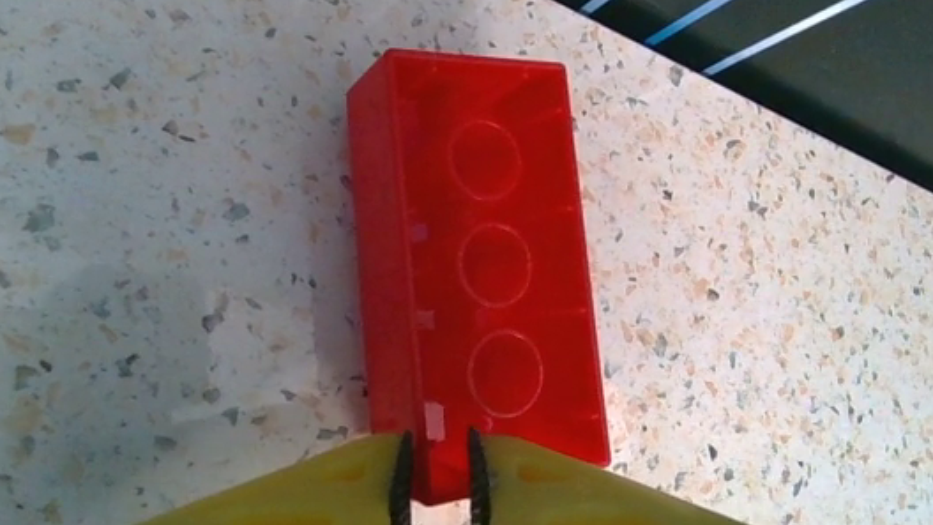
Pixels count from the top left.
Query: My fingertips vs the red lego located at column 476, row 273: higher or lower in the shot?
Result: Lower.
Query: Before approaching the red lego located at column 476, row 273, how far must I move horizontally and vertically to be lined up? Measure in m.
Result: 0.006 meters right and 0.012 meters up.
